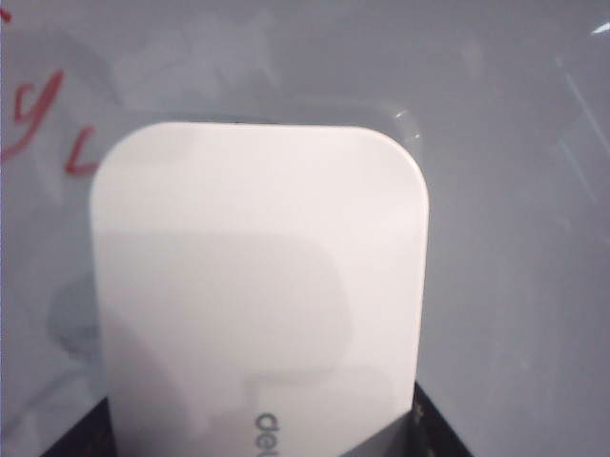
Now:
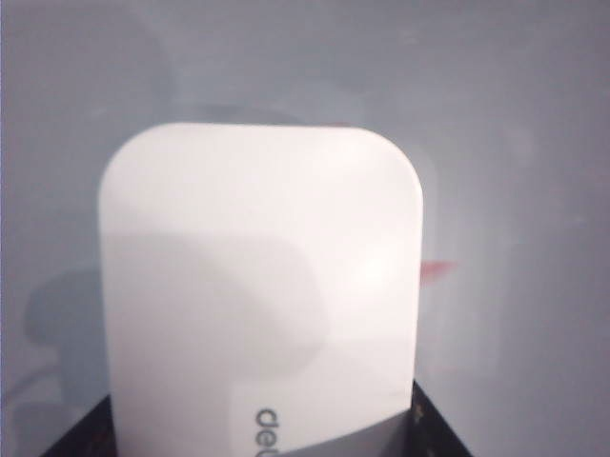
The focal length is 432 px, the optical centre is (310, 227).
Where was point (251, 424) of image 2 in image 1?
moved
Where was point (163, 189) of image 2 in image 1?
moved
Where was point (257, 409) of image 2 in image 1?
moved
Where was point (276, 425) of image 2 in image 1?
moved
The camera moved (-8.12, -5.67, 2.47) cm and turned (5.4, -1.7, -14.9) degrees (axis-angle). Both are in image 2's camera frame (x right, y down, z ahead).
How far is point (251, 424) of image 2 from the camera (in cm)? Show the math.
In image 1: it moved, so can't triangulate
Depth by eye ≈ 9.0 cm
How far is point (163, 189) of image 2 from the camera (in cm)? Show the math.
In image 1: it moved, so can't triangulate
Depth by eye ≈ 8.4 cm
